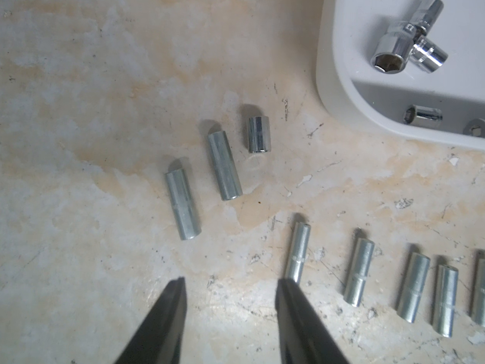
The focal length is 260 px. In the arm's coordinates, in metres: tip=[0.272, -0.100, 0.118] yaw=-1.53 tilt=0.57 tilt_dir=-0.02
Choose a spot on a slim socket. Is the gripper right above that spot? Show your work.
Slim socket: pixel (364, 245)
Where the gripper would land: (233, 229)
Gap right in the image ≈ 0.100 m
Gap up in the image ≈ -0.011 m
Image right, in the arm's axes = (cos(yaw), sin(yaw)) = (cos(-1.53), sin(-1.53)) = (0.041, -0.999)
Image up, in the arm's axes = (-sin(yaw), cos(yaw)) = (0.999, 0.041)
Move = gap right × image right + gap up × image up = 0.100 × (0.041, -0.999) + (-0.011) × (0.999, 0.041) = (-0.007, -0.100) m
Goal = tip + move = (0.272, -0.100) + (-0.007, -0.100) = (0.265, -0.200) m
Distance to move = √((-0.007)² + (-0.100)²) = 0.100 m
Lined up (within 0.02 m)? 0.100 ≥ 0.02, so no
